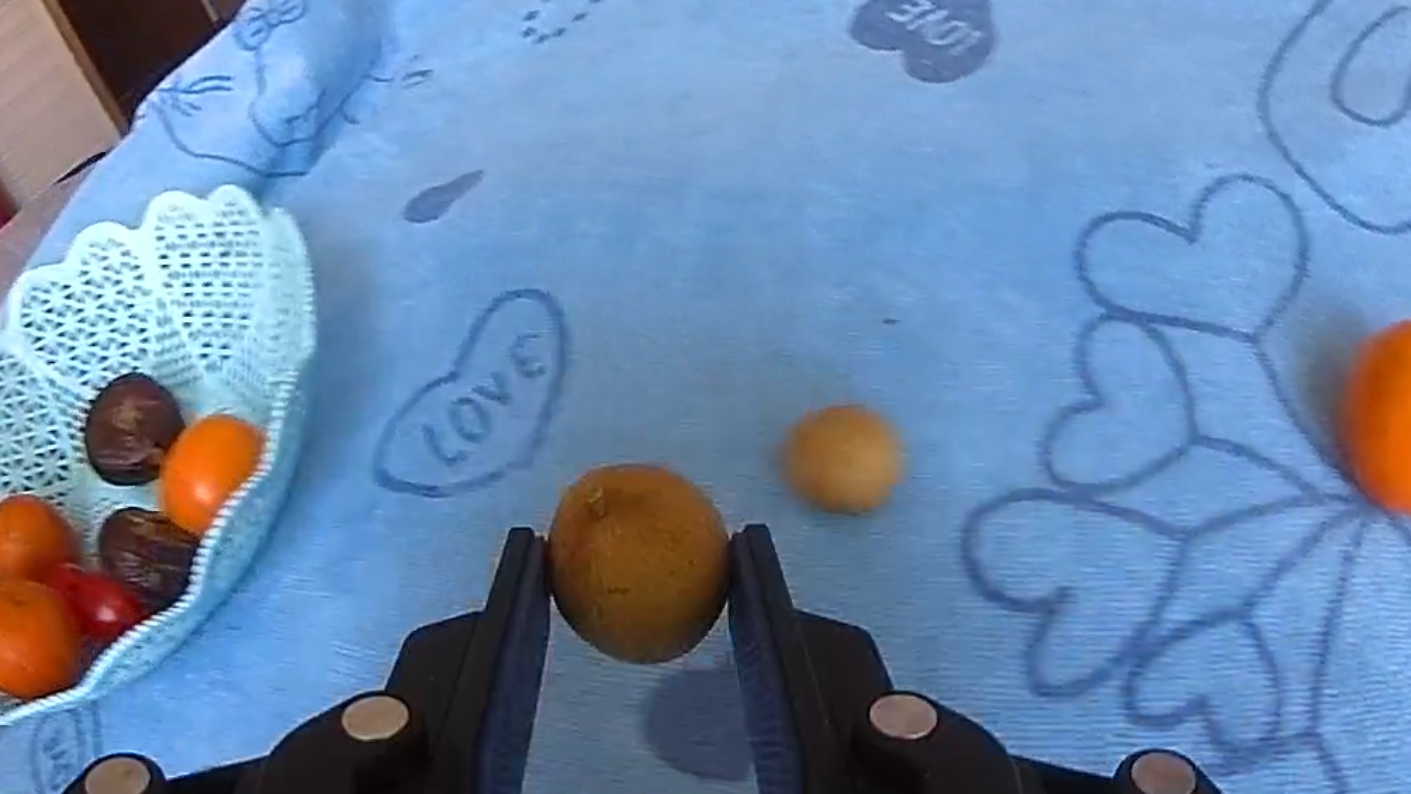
Query: If the brownish-yellow fruit located at (642, 556) and the small orange fruit located at (24, 638) were swept leftward together in the camera's view, which of the small orange fruit located at (24, 638) or the brownish-yellow fruit located at (642, 556) would be at the back, liable to be bumped from behind?
Result: The brownish-yellow fruit.
Query: Is the pixel column number of the blue towel located at (1064, 168) lower than that of the image's centre column?
Result: No.
Query: Measuring horizontal pixel position from the image's left edge, is the small orange fruit located at (24, 638) nearer to that edge than the brownish-yellow fruit located at (642, 556)?
Result: Yes.
Query: Is it correct to say that the brownish-yellow fruit located at (642, 556) sits nearer to the camera than the small orange fruit located at (24, 638)?
Result: Yes.
